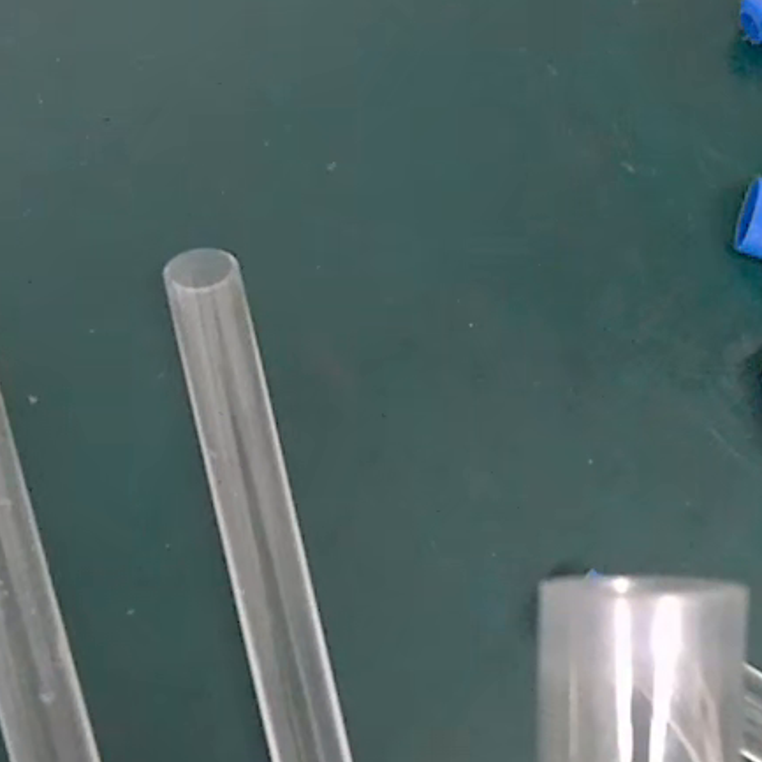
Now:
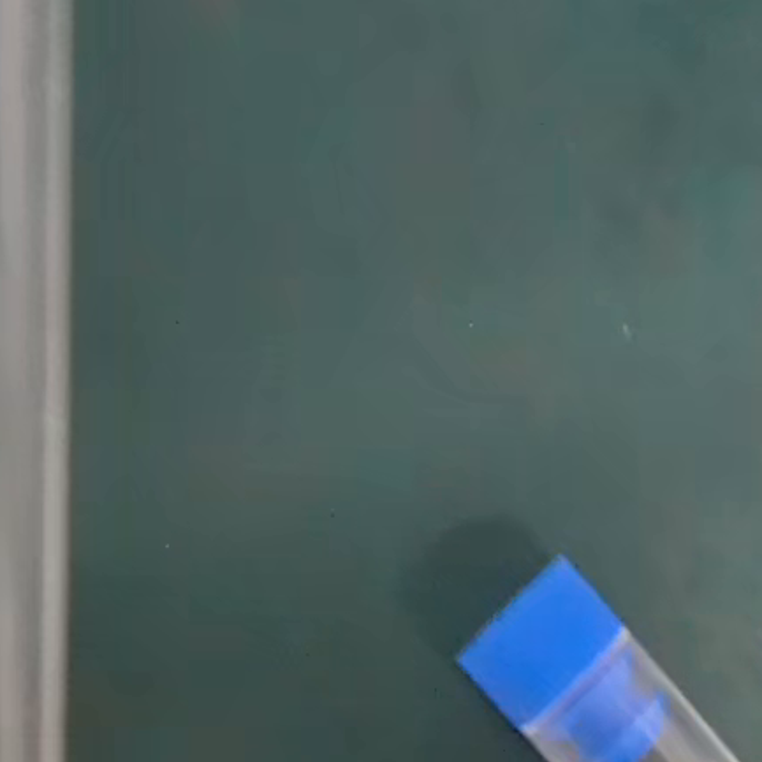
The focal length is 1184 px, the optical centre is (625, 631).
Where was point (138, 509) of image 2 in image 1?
[366, 625]
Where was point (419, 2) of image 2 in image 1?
[441, 342]
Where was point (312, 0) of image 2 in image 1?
[388, 357]
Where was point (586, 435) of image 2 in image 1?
[585, 517]
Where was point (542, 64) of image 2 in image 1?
[509, 350]
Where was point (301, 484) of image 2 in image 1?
[446, 587]
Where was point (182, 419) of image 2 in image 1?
[377, 574]
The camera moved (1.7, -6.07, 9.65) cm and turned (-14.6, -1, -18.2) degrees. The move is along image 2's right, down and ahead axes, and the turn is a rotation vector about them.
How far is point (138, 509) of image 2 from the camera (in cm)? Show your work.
In image 1: (366, 625)
Lens distortion: small, but non-square pixels can throw off triangulation
Depth by eye ~ 12.4 cm
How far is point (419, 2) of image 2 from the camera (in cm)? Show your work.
In image 1: (441, 342)
Lens distortion: small, but non-square pixels can throw off triangulation
Depth by eye ~ 12.6 cm
